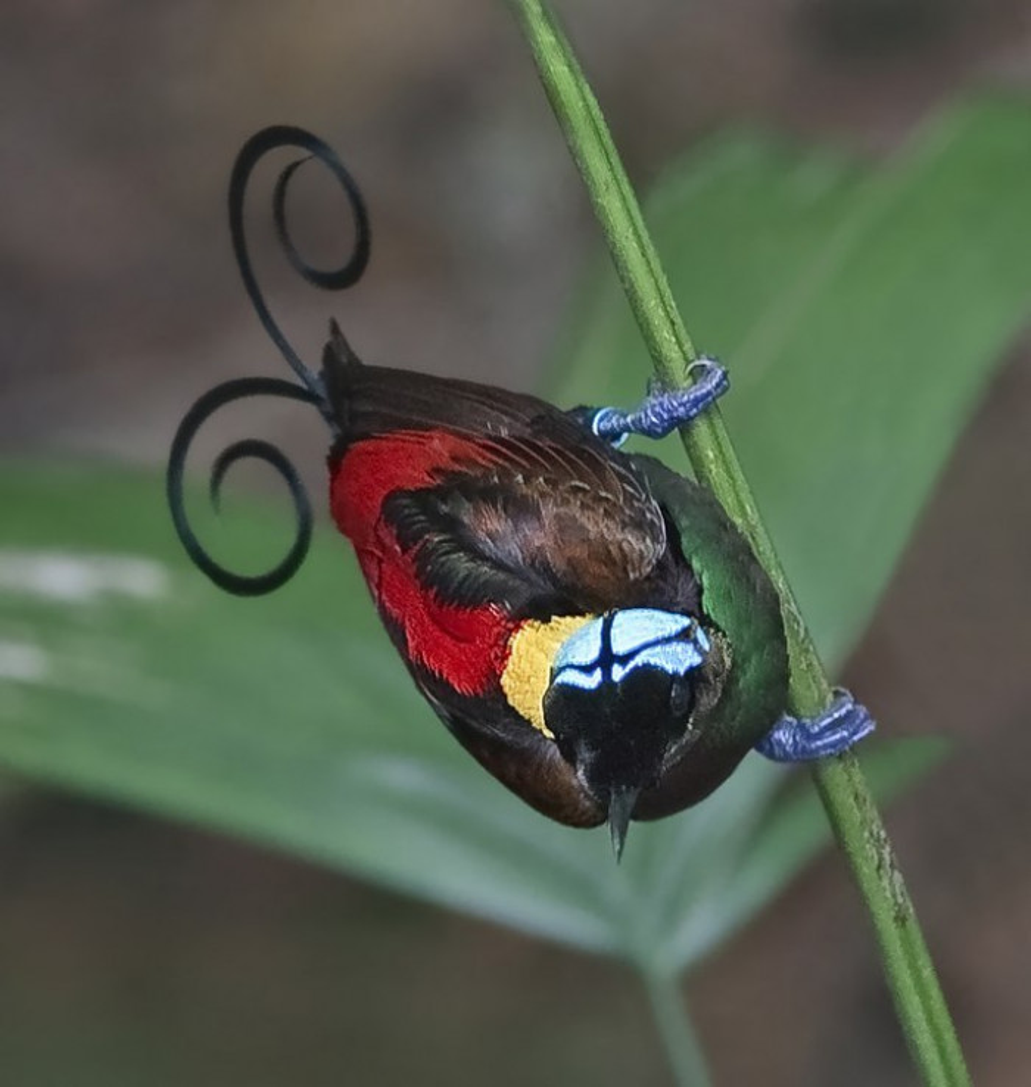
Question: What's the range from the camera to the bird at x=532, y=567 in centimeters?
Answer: 49.8

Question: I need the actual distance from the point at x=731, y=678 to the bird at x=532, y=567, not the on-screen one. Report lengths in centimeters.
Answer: 4.3

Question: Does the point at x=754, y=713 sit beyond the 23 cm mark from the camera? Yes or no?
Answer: yes

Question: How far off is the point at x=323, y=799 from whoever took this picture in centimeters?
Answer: 61.8

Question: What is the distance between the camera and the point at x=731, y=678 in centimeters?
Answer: 50.3

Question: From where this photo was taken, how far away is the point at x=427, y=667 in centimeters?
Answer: 50.2

